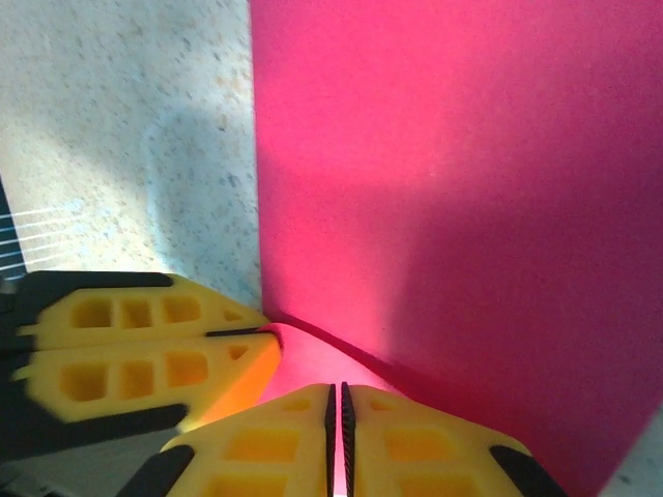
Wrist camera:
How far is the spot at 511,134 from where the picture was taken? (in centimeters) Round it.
7
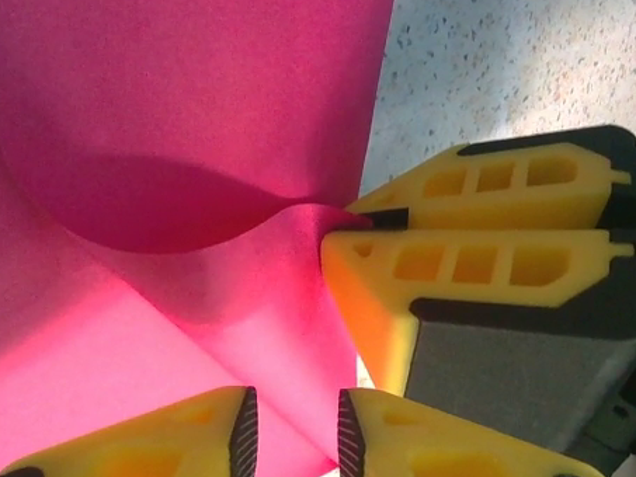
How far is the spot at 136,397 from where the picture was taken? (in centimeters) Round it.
12
